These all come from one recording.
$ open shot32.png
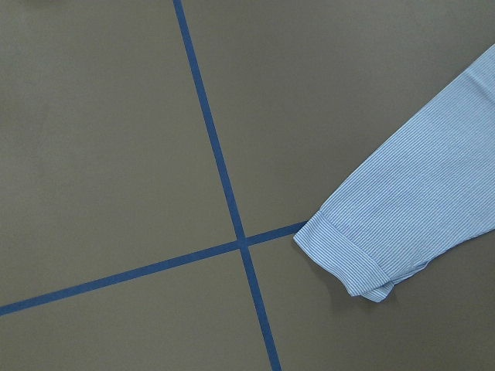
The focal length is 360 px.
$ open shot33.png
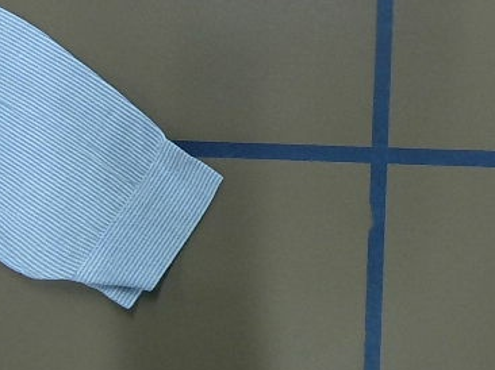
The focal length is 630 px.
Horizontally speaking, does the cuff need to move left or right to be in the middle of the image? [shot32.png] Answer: left
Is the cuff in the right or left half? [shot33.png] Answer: left
